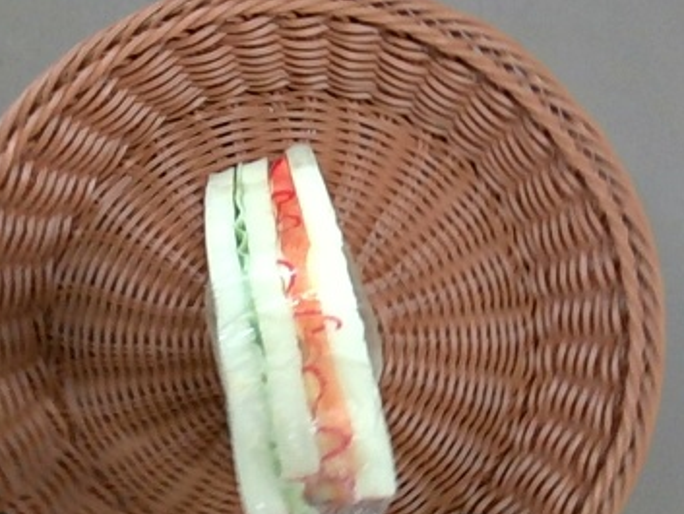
1. please estimate depth for the sandwich
The sandwich sits about 0.246 m away.
2. If you stretched a string from point (640, 402) straight to point (351, 509), how long would it be?
I get 0.143 m.
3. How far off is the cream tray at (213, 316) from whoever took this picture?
The camera can't see the cream tray from here.
4. Which of these two is further from the camera: point (648, 483), point (626, 210)?
Farther: point (648, 483)
5. Say how far the basket at (57, 200) is from point (427, 212).
0.157 m or so.
